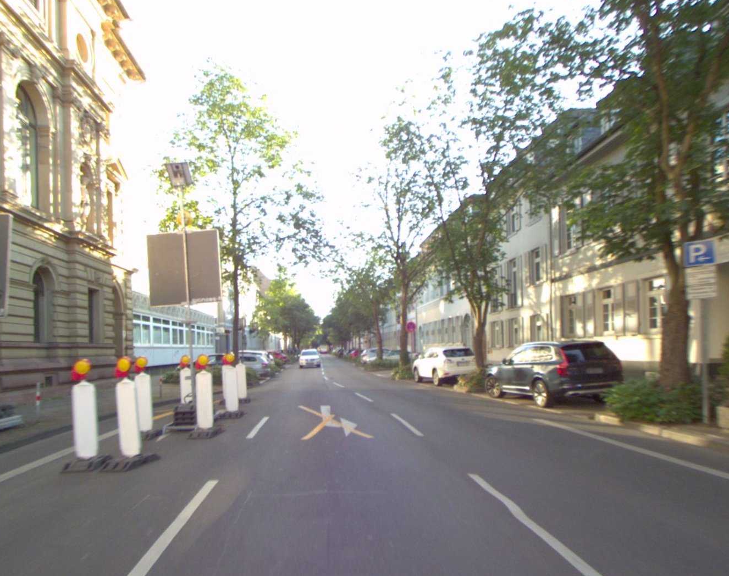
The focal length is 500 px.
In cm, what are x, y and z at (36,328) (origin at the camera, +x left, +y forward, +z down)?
(1124, 1601, 139)

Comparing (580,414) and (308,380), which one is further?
(308,380)

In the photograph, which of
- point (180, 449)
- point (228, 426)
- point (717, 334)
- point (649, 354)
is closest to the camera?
point (180, 449)

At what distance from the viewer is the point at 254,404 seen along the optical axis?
49.7ft

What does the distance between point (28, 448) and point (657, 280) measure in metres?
17.5

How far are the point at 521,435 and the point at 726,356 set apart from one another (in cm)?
341

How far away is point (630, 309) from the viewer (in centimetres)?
1721

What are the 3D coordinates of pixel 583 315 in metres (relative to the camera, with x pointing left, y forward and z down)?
(-8.34, 20.29, 1.19)

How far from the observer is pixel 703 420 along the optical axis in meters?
9.36

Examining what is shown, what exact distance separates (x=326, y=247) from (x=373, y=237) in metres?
2.98

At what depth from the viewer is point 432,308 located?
46.7m

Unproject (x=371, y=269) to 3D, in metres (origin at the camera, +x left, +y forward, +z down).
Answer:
(-0.30, 37.53, -1.20)

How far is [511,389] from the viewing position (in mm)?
15211

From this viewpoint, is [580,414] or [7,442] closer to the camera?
[7,442]

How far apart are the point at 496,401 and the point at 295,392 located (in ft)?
24.9

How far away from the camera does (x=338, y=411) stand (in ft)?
40.9

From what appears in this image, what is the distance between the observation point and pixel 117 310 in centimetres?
2388

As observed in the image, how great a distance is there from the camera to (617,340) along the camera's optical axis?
18.0 meters

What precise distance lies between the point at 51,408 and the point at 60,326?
3.95 meters

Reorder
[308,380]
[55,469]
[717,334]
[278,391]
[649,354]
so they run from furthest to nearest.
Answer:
1. [308,380]
2. [278,391]
3. [649,354]
4. [717,334]
5. [55,469]

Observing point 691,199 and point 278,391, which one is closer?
point 691,199

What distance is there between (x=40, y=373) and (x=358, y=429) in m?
11.4

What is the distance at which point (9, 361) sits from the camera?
13458mm
